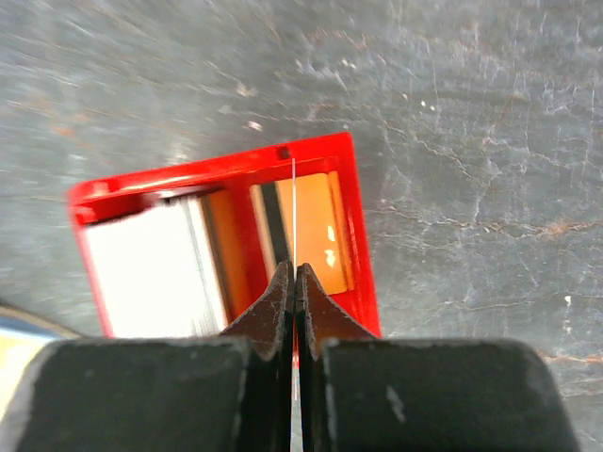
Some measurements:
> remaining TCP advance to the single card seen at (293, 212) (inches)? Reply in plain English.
3.5 in.
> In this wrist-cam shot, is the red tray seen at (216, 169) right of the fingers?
No.
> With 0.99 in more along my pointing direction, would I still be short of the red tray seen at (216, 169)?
Yes.
